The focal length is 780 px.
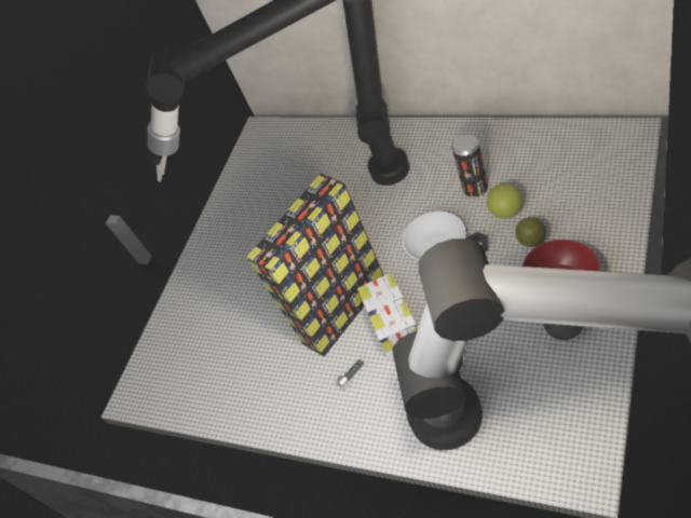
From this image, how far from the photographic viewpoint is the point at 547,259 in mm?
1430

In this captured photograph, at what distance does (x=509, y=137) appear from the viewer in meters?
1.655

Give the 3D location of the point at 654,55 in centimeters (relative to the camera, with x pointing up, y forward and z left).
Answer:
(38.9, 149.6, -59.2)

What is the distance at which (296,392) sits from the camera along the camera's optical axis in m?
1.431

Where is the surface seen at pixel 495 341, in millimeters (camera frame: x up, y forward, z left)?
(-145, 1376, -263)

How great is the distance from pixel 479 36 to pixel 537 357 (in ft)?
2.191

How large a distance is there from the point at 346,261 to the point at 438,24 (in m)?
0.550

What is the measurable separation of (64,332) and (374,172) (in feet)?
4.775

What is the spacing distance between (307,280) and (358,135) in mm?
377

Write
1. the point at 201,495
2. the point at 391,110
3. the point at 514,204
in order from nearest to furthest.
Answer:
the point at 514,204, the point at 391,110, the point at 201,495

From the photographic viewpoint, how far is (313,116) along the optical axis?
1928 millimetres

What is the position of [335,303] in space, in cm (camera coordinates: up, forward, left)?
(-8.1, 142.0, 1.9)

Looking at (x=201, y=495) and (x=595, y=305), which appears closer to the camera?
(x=595, y=305)

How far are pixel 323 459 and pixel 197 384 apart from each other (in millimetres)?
316

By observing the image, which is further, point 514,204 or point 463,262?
point 514,204

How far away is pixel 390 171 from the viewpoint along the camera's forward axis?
1647 millimetres

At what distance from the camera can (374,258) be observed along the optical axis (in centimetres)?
146.4

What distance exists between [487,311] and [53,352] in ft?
6.448

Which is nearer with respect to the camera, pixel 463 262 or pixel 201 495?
pixel 463 262

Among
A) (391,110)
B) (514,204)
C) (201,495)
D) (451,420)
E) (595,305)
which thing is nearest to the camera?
(595,305)

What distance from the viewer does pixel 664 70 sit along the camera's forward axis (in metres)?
1.518

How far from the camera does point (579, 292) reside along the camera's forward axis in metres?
0.986

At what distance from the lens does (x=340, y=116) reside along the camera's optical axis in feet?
6.229
